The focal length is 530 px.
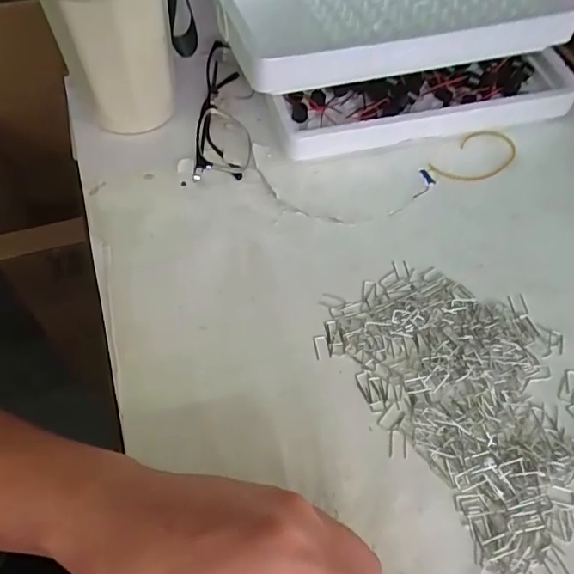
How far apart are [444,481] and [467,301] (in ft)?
0.370

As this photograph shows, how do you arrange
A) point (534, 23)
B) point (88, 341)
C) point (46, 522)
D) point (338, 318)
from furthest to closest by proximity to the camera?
point (88, 341)
point (534, 23)
point (338, 318)
point (46, 522)

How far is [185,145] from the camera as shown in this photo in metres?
0.423

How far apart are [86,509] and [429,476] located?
16.5 cm

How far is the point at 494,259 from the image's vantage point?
0.354 m

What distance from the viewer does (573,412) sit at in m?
0.294

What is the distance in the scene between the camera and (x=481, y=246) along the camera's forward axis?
0.359 m

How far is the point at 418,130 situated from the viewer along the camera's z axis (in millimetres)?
400

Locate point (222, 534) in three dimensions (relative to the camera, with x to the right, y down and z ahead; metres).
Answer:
(-0.023, 0.090, 0.192)

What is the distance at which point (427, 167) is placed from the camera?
0.401 meters

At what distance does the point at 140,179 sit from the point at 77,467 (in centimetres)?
22.0

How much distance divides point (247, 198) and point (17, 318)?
71.5cm

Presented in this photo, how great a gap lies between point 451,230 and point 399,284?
2.44 inches

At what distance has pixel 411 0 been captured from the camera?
39.7cm

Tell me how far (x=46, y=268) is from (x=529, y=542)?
0.779 metres

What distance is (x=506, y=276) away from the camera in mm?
344

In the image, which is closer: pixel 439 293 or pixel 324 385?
pixel 324 385

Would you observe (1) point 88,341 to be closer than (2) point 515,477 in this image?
No

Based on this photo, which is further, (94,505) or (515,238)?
(515,238)

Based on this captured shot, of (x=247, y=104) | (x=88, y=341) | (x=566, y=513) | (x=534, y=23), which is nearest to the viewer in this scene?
(x=566, y=513)

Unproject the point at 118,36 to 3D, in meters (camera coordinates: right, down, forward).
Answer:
(-0.124, -0.184, 0.390)

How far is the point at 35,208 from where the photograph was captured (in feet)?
3.440

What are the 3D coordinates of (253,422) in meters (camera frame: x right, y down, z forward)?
(-0.018, 0.074, 0.290)
